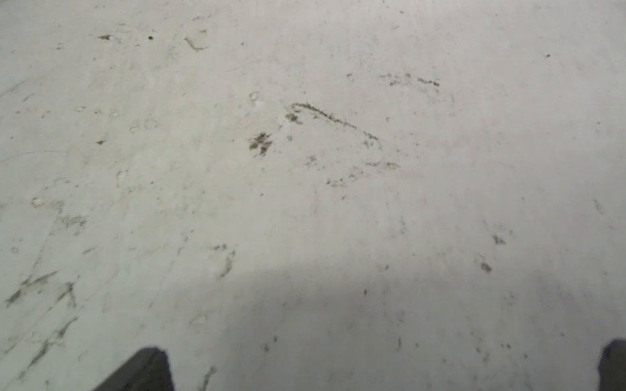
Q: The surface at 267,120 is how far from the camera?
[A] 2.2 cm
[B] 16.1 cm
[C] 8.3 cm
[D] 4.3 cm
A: [B]
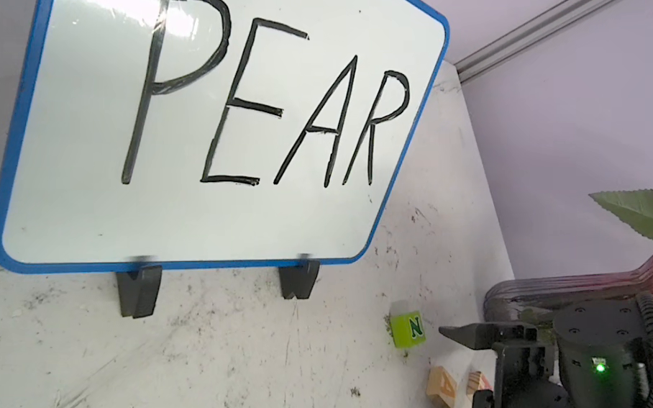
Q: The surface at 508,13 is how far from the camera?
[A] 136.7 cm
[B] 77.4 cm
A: [B]
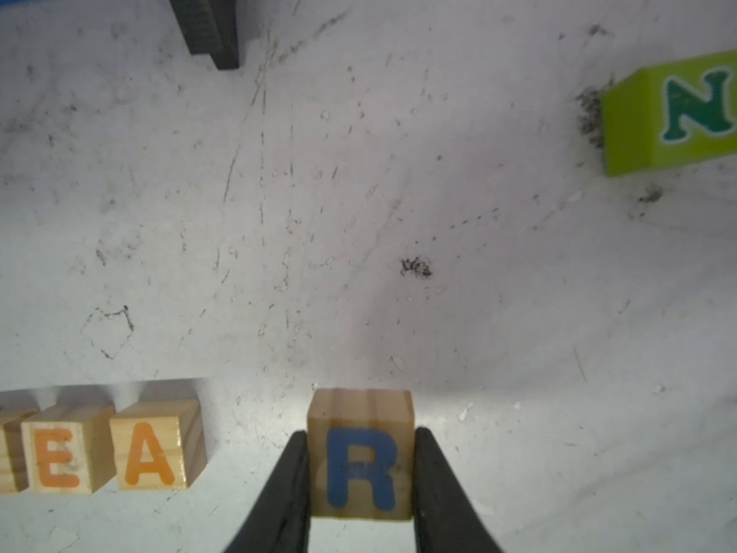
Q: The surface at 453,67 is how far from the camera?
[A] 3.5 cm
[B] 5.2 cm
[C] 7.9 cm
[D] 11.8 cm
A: [D]
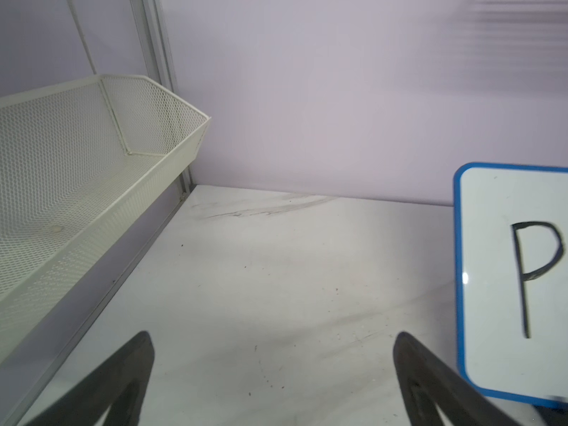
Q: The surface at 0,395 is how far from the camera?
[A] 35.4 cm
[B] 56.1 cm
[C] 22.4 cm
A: [C]
